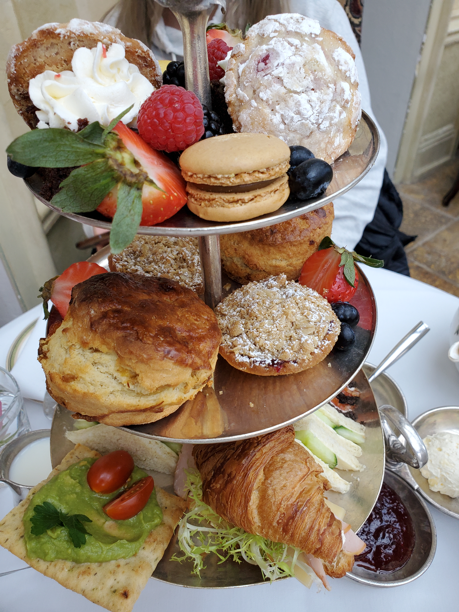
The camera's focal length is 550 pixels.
### Give me the depth of the strawberry with green leaves at (107, 175). (in centimetres) Format: JSON
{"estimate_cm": 21.4}

### Of the middle tier silver plate at (262, 393) and the top tier silver plate at (289, 211), is the latter farther from the camera? Format: JSON
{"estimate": false}

### Give the depth of the croissant sandwich relative to the camera. (in centimetres) Format: JSON
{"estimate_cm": 29.6}

### Estimate the distance between the camera and the golden brown scone at (130, 349). (in centimetres) Format: JSON
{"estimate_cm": 25.0}

